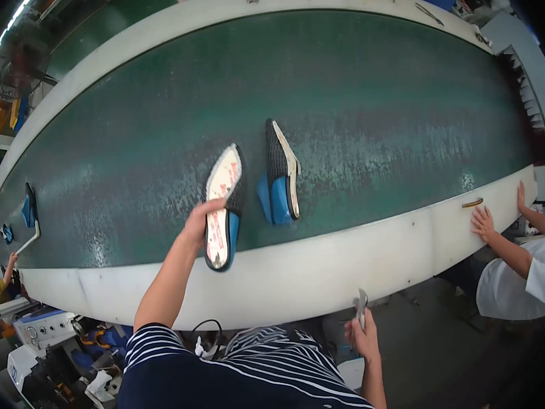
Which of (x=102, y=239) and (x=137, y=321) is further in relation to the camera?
(x=102, y=239)

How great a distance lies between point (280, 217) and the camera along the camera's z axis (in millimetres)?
539

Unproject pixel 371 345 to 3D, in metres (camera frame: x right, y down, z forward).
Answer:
(0.245, 0.340, 0.384)

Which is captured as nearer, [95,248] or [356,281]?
[356,281]

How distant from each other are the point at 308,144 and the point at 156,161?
19.11 inches

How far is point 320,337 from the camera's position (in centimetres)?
52.0

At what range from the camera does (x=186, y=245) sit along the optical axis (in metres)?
0.386

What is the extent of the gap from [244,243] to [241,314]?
22.0cm

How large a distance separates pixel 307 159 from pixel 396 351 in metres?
2.409

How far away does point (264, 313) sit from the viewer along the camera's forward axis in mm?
546

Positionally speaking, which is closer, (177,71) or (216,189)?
(216,189)

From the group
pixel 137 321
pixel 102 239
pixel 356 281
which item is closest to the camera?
pixel 137 321

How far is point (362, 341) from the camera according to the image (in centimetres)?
39.5

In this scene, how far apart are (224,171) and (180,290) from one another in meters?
0.266

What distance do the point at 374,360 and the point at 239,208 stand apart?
49.5cm

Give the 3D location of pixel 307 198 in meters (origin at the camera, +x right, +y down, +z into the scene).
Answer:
(0.099, -0.016, 0.590)

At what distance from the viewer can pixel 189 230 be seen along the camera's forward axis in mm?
390

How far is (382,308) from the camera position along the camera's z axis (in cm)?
130.2

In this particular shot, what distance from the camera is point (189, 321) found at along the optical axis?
1.823ft

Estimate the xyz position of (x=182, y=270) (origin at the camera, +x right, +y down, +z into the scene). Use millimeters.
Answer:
(-176, 131, 373)

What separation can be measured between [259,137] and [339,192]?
0.923 ft

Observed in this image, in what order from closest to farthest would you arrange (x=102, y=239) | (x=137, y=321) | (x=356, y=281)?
(x=137, y=321) < (x=356, y=281) < (x=102, y=239)

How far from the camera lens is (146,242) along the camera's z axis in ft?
1.964
